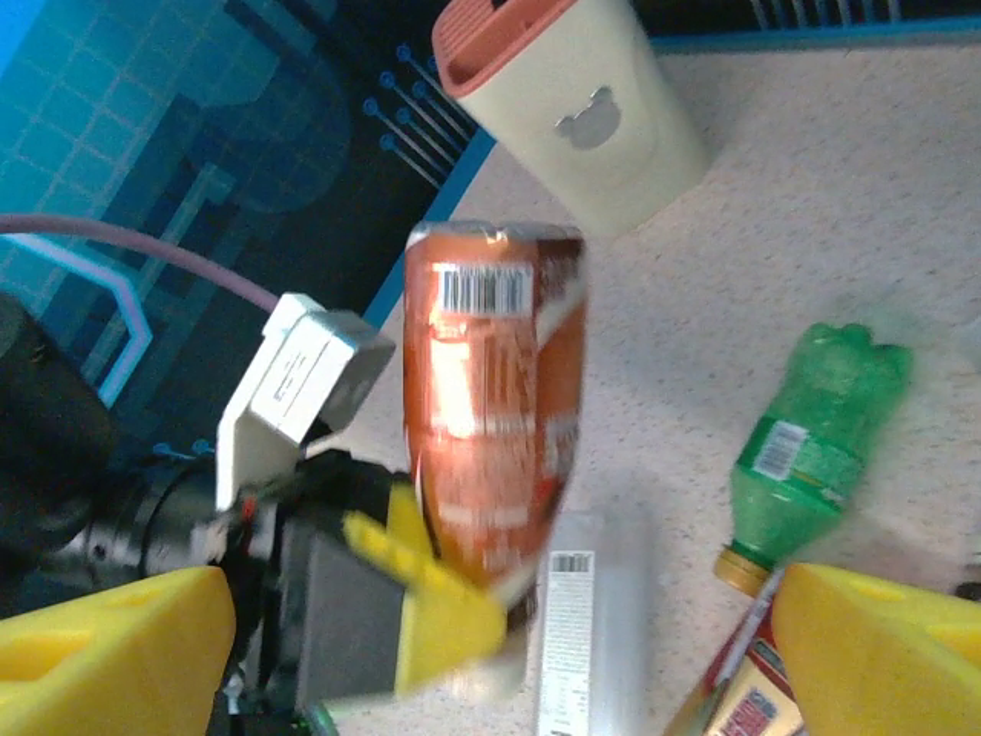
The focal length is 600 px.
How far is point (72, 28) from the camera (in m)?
0.511
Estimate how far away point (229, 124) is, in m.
0.606
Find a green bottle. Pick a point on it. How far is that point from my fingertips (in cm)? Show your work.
Where the fingertips would meet: pixel (501, 597), depth ≈ 9.3 cm
Green bottle: pixel (799, 468), depth ≈ 31.3 cm
Ahead = object depth − fingertip depth = 31.3 − 9.3 = 22.0 cm
Right of the fingertips ≈ 16.0 cm
Down from the fingertips ≈ 1.5 cm
Total distance = √(ahead² + right² + down²) = √(22.0² + 16.0² + 1.5²) = 27.2 cm
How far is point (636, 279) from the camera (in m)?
0.507
